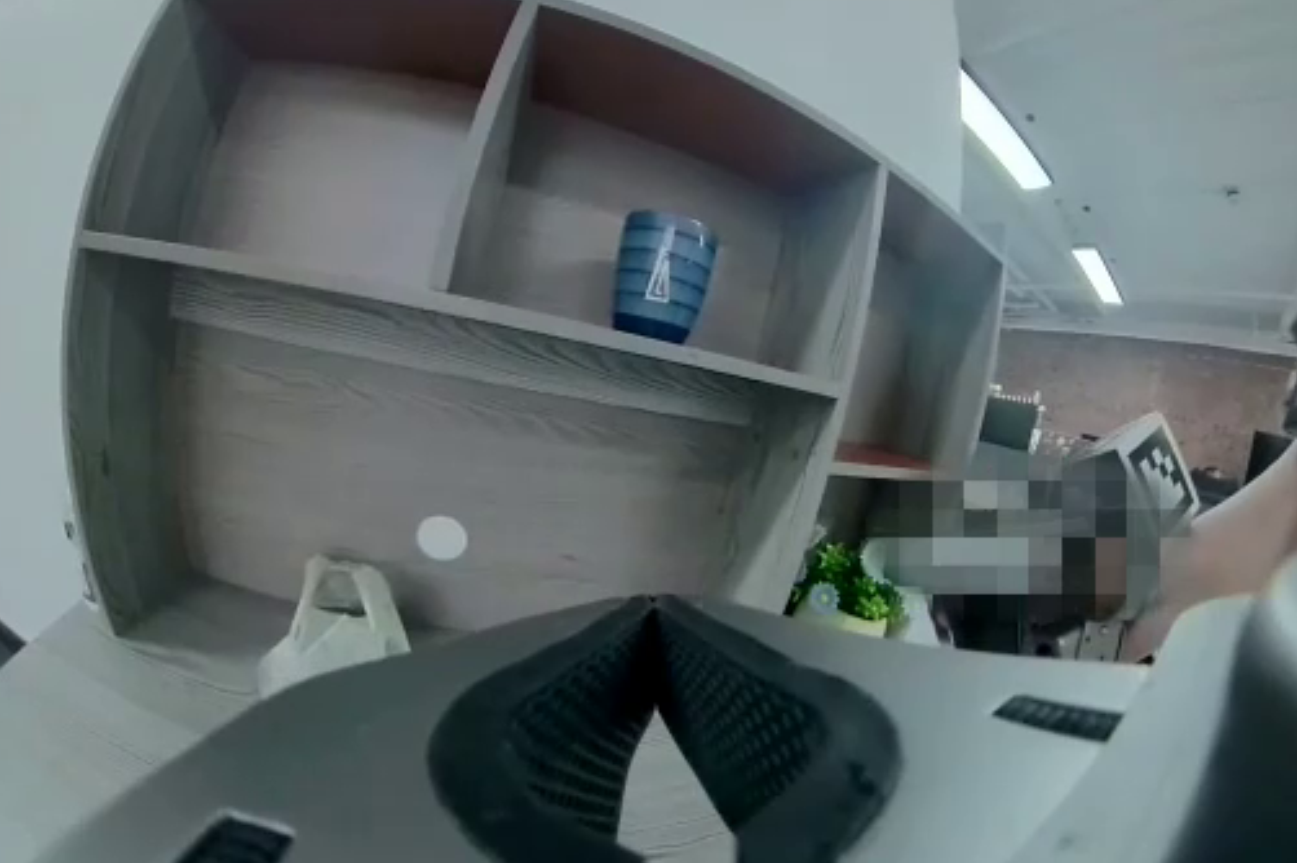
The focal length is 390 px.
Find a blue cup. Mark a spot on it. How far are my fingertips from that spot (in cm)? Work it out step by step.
Where the fingertips would meet: pixel (687, 571), depth ≈ 11.0 cm
Blue cup: pixel (665, 262), depth ≈ 26.9 cm
Ahead = object depth - fingertip depth = 26.9 - 11.0 = 15.9 cm
Right of the fingertips ≈ -0.5 cm
Down from the fingertips ≈ -14.7 cm
Total distance = √(ahead² + right² + down²) = √(15.9² + (-0.5)² + (-14.7)²) = 21.7 cm
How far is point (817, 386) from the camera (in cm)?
30.0
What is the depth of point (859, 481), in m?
0.520
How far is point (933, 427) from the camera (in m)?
0.456
